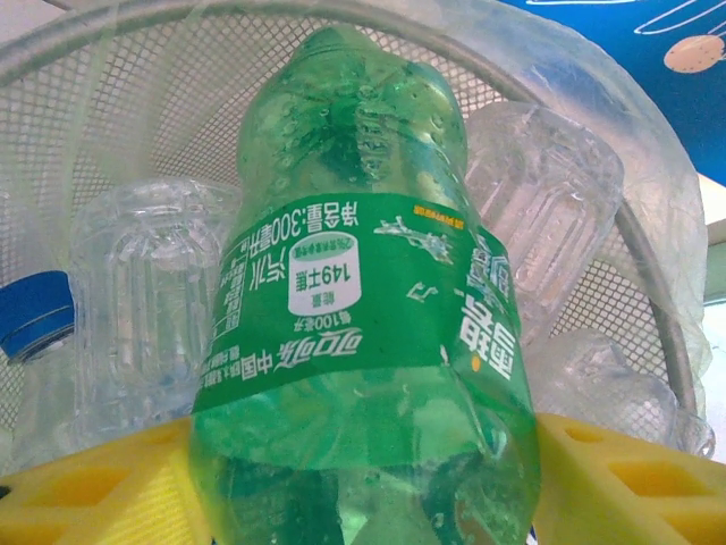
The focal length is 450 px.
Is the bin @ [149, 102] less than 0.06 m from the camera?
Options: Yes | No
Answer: No
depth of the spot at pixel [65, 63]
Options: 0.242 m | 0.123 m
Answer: 0.123 m
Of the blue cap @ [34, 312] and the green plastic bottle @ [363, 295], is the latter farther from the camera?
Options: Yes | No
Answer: No
